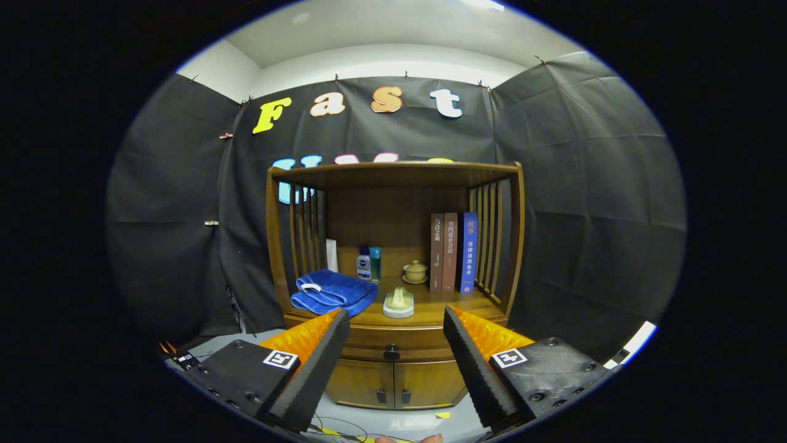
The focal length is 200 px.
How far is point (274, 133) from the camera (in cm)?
97.0
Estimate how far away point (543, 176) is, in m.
0.767
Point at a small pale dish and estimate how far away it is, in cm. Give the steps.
Position in the image: (398, 303)
Endpoints: (383, 302), (414, 302)
Apparent size = 414 - 383 = 31 px
Physical size ≈ 7.1 cm
Depth = focal length · physical size / apparent size = 200 · 7.1 / 31 = 45.8 cm
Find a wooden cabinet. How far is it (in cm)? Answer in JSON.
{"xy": [393, 258], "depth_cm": 71.7}
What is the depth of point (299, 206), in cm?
51.4
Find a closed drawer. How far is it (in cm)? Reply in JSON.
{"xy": [393, 346], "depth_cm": 37.5}
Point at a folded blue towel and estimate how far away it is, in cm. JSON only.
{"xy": [333, 291], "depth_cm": 44.2}
